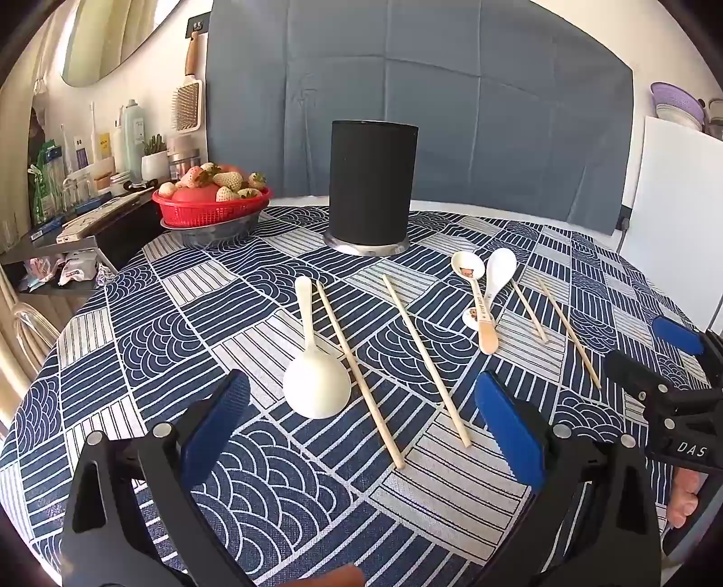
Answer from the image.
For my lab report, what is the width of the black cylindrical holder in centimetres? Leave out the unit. 10.1
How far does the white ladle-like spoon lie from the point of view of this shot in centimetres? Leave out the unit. 15.2
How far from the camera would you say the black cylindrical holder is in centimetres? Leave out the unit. 29.5
